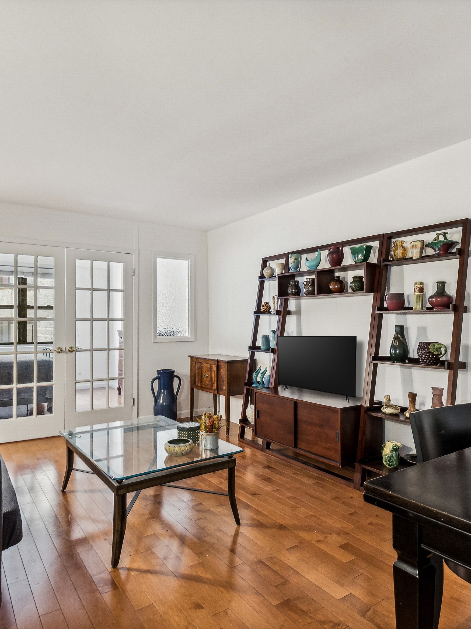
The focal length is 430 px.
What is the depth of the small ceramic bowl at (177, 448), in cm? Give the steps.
Edge pixels: (164, 446), (194, 446)
True size ~ 18.4 cm
Apparent size = 194 - 164 = 30 px
Depth = focal length * true size / apparent size = 430 * 18.4 / 30 = 263.7 cm
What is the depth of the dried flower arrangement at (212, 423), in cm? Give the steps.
Edge pixels: (198, 418), (223, 418)
True size ~ 16.7 cm
Apparent size = 223 - 198 = 25 px
Depth = focal length * true size / apparent size = 430 * 16.7 / 25 = 287.2 cm
